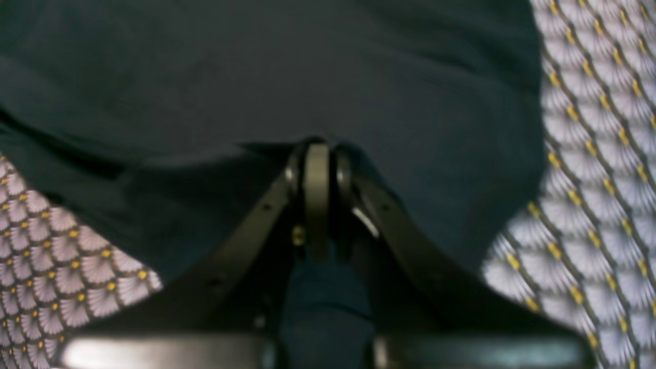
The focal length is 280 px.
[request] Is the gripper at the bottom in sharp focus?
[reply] No, the gripper looks dark and blurry.
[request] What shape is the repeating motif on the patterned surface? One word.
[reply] Fan
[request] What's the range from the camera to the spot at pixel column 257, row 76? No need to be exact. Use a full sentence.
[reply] The photo places the spot at pixel column 257, row 76 at a depth of 25 cm.
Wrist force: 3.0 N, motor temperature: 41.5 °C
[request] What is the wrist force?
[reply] 3.0 N
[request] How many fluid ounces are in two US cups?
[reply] Two US cups hold 16 US fluid ounces.
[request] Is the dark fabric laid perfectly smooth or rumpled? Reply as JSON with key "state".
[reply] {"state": "rumpled"}
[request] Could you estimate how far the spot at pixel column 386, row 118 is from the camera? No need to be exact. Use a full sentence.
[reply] The camera is separated from the spot at pixel column 386, row 118 by 23 cm.
